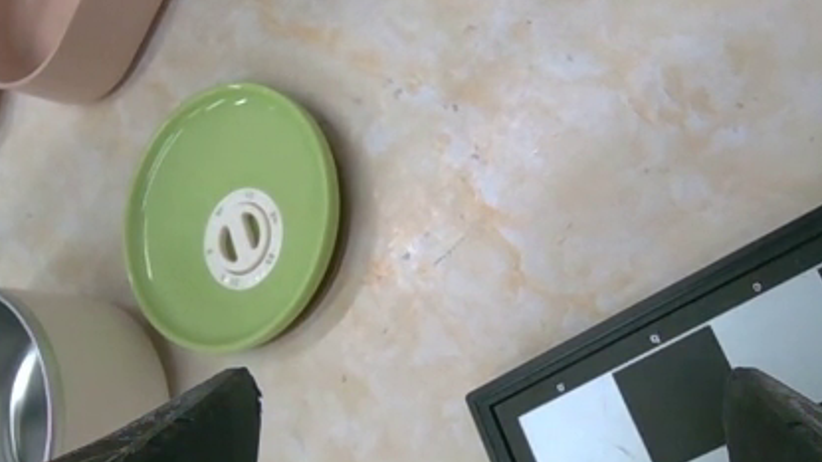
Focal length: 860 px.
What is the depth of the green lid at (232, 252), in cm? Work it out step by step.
Actual size ≈ 11.3 cm
Endpoints: (232, 84), (232, 349)
Apparent size = 349 − 84 = 265 px
Depth = focal length × actual size / apparent size = 860 × 11.3 / 265 = 36.7 cm
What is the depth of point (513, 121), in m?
0.325
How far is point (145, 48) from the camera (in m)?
0.413
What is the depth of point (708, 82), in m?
0.295
